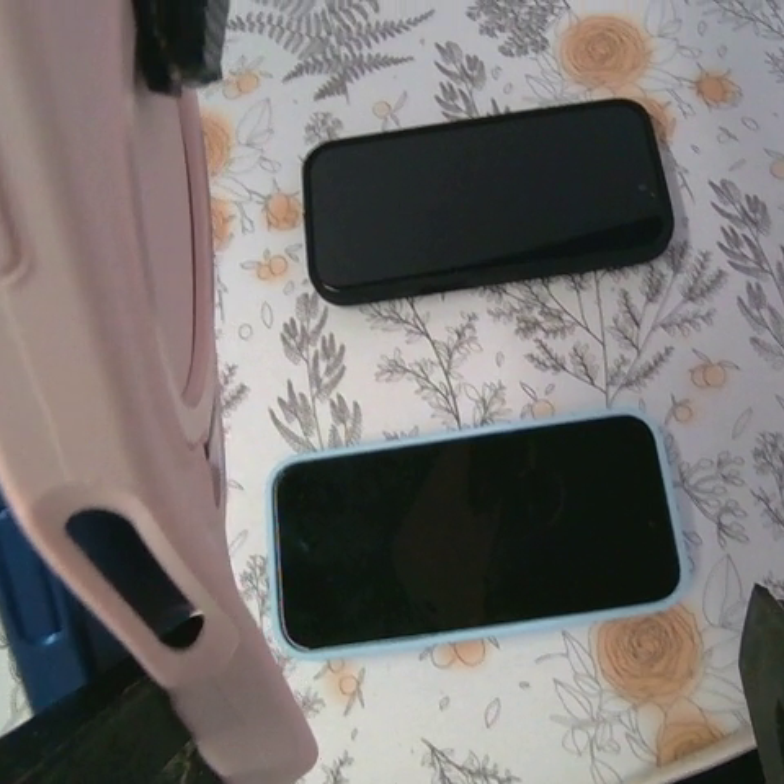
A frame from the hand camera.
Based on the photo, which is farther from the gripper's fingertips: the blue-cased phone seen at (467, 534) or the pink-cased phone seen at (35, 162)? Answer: The blue-cased phone.
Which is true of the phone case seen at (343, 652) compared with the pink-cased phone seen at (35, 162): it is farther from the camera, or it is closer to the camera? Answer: Farther.
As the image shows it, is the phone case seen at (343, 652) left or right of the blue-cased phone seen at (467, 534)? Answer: Left.
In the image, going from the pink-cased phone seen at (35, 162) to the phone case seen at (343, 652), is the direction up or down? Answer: Down.
